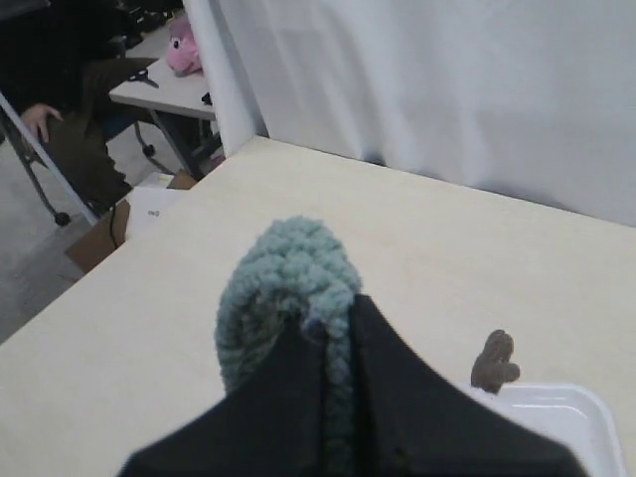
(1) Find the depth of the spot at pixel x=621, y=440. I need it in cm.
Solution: 40.9
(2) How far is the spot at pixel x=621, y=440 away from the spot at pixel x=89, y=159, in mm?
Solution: 1599
